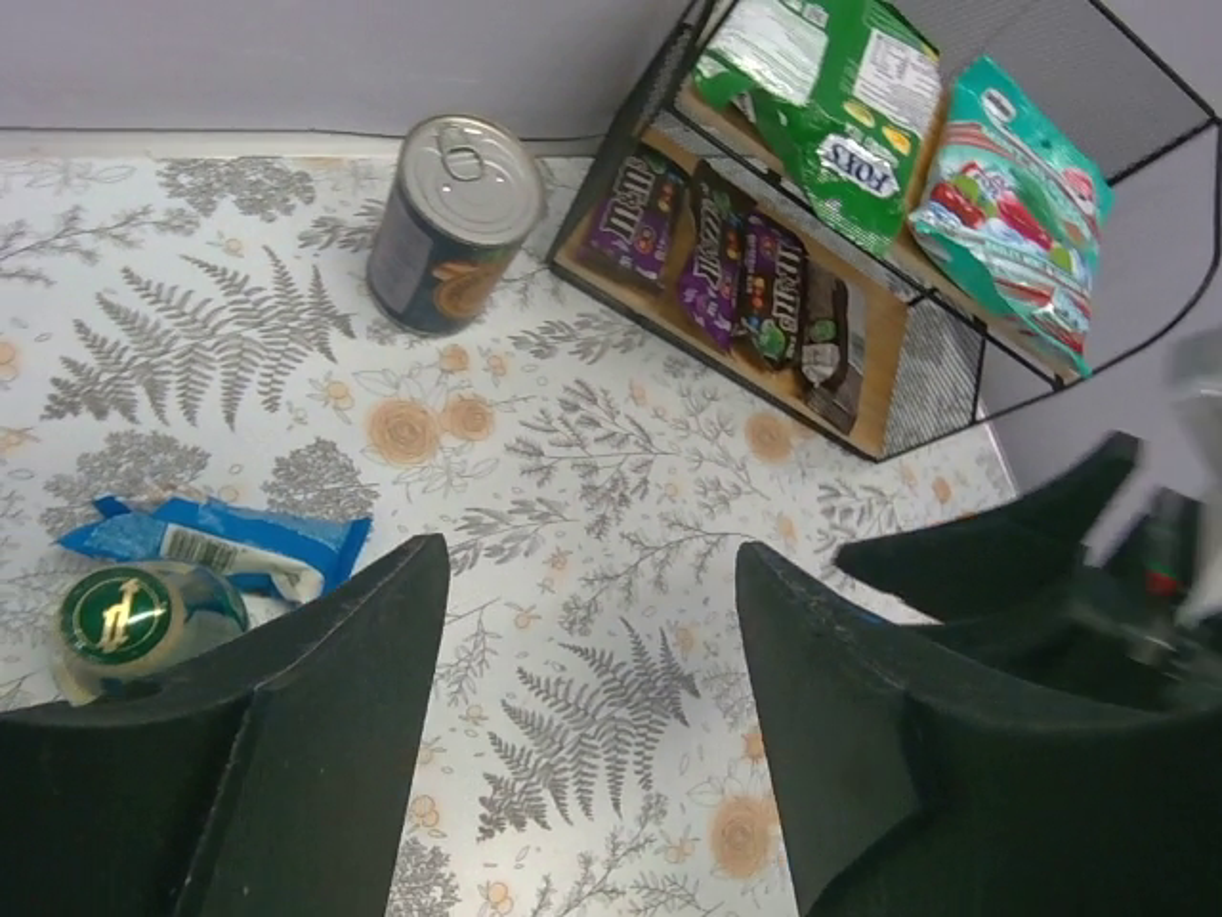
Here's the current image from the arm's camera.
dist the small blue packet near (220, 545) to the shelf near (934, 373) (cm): 56.9
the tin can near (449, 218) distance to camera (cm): 35.6
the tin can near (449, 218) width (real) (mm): 68
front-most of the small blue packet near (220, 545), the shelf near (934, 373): small blue packet
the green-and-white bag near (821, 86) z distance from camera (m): 0.362
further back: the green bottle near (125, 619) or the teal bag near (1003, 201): teal bag
